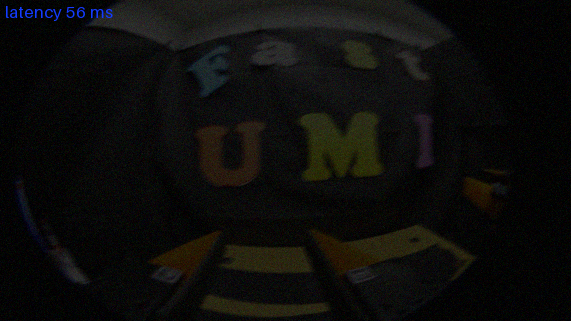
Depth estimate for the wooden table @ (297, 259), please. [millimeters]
565 mm.
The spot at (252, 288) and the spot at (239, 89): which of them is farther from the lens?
The spot at (239, 89).
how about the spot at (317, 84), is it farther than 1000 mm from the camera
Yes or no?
No.
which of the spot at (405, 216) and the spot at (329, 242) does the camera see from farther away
The spot at (405, 216).
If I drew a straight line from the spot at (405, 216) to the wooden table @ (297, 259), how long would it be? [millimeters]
690 mm.
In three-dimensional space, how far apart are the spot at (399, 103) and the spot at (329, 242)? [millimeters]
1015 mm.
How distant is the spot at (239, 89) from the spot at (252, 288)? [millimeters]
983 mm.
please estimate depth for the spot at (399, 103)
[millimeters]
762 mm.
